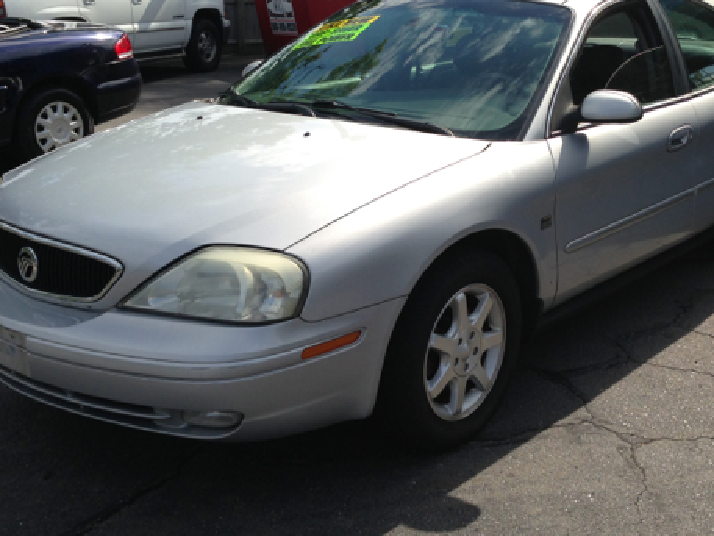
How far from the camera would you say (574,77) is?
377cm

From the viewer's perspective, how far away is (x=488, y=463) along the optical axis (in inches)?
128

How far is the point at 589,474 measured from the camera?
126 inches

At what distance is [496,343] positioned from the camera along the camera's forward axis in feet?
11.1

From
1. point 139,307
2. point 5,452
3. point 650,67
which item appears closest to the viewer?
point 139,307

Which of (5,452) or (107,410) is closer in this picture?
(107,410)

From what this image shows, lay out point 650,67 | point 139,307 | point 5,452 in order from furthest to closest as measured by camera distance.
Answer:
point 650,67, point 5,452, point 139,307

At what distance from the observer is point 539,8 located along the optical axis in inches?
155

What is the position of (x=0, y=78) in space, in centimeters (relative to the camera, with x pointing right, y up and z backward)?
(-256, 136, -684)

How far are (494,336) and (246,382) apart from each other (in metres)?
1.07

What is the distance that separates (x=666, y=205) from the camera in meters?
4.15

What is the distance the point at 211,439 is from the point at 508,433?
3.94 feet

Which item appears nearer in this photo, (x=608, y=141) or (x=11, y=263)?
(x=11, y=263)

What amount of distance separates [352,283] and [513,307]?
86 cm

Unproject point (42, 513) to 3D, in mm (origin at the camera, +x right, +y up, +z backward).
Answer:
(-977, -763, -3012)

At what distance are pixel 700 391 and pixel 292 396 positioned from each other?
188cm

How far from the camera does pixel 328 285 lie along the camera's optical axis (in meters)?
2.73

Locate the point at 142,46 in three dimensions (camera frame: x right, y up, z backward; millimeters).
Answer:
(-2816, 2923, -12419)

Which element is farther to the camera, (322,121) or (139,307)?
(322,121)

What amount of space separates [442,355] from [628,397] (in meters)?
0.99

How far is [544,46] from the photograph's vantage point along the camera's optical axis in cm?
375

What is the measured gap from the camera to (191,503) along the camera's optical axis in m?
3.06

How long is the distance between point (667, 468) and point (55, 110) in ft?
18.5
